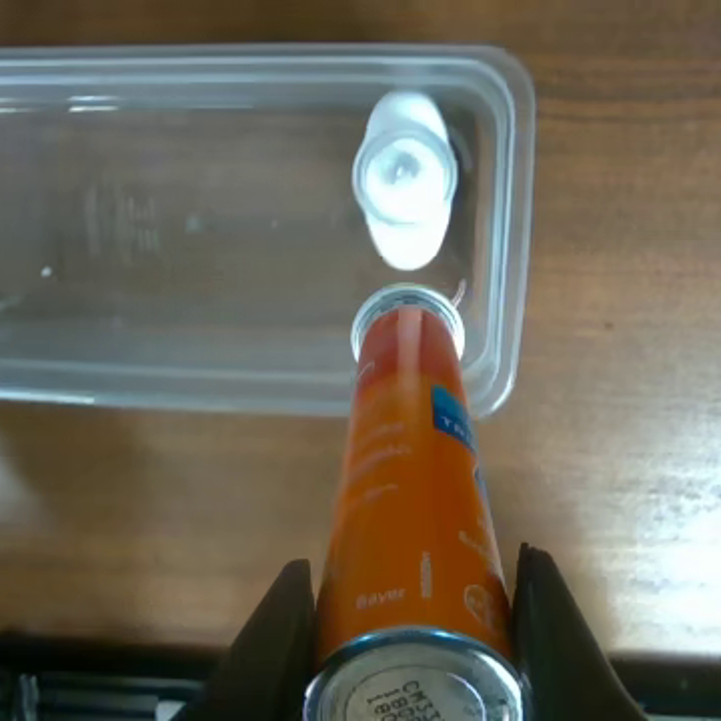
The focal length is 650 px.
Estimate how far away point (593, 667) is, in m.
0.063
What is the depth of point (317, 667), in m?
0.075
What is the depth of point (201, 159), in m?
0.333
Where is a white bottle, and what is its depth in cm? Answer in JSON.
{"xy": [407, 167], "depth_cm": 20.4}
